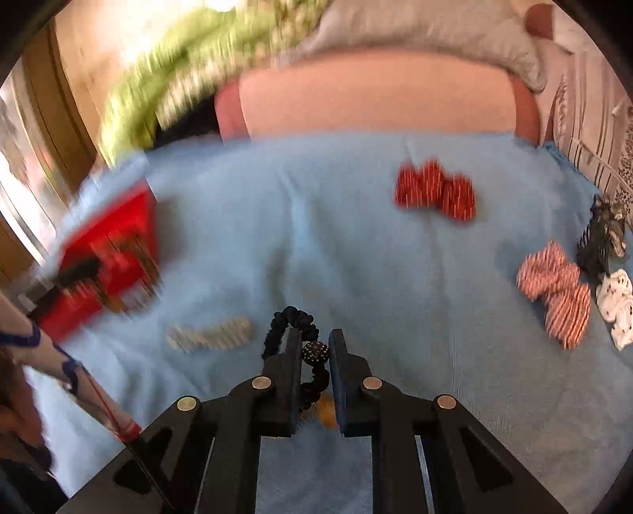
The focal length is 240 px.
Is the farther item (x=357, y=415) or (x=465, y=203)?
(x=465, y=203)

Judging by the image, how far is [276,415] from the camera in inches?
2.62

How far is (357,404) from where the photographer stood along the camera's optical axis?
0.072 meters

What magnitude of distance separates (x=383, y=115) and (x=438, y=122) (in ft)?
0.395

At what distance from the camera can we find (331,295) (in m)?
0.184

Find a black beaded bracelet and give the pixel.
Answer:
(291, 320)

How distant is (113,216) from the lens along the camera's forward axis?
13.35 inches

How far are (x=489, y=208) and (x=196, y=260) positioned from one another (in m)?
0.329

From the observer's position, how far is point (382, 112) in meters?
0.399

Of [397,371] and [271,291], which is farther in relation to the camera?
[271,291]

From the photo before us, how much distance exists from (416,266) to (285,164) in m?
0.257

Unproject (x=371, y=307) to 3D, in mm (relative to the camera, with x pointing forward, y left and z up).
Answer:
(172, -43, -25)

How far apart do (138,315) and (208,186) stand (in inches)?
9.17

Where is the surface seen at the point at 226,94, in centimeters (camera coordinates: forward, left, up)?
(43.5, 20.3, 42.3)

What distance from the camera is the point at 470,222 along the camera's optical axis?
0.682ft

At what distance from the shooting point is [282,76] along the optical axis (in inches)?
15.35

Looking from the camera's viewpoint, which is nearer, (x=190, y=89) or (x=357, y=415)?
(x=357, y=415)

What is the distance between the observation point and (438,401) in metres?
0.065
